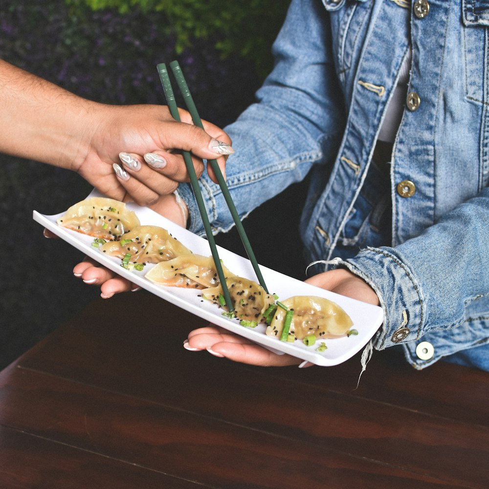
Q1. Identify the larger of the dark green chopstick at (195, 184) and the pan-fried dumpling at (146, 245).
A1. the dark green chopstick

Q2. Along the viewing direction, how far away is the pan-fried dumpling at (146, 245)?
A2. 79.5 cm

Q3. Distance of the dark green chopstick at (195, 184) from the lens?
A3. 77.1 cm

